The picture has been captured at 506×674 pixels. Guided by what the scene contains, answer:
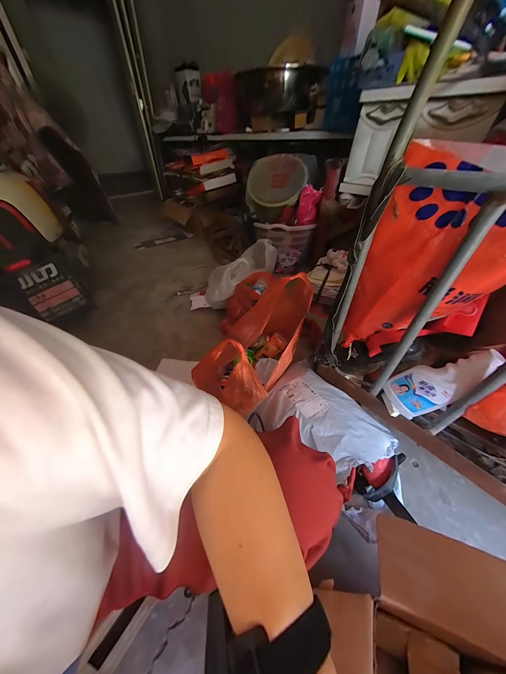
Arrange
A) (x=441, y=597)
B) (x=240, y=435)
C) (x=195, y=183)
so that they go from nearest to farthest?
(x=240, y=435) < (x=441, y=597) < (x=195, y=183)

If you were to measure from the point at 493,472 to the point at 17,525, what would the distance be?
0.733 meters

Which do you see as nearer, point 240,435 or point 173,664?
point 240,435

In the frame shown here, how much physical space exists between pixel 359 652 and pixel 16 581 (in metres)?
0.343

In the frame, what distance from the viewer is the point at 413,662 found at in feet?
0.887

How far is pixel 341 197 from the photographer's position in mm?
1106

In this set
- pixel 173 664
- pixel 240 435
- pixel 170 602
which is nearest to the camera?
pixel 240 435

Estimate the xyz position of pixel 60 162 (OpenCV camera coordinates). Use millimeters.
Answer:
(-1059, -962, 1190)

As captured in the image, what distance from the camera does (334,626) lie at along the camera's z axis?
0.253 m

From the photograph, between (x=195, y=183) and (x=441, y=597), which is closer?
(x=441, y=597)

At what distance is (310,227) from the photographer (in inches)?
51.37

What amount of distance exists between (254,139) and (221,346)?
1852 mm

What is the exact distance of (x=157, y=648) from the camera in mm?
408

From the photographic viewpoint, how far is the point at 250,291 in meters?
1.019

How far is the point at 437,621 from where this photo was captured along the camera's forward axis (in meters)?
0.248

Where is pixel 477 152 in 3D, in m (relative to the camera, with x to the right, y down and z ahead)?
(0.312, -0.256, 0.300)

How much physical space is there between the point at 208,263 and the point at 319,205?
791mm

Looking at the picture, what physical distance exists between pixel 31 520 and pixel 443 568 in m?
0.446

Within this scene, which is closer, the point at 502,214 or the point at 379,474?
the point at 502,214

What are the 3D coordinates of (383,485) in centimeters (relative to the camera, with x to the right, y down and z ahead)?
(31.2, 35.8, 51.9)

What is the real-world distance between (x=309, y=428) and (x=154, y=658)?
50.5 cm

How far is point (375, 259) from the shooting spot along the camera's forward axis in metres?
0.434

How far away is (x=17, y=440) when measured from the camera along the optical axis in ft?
0.308
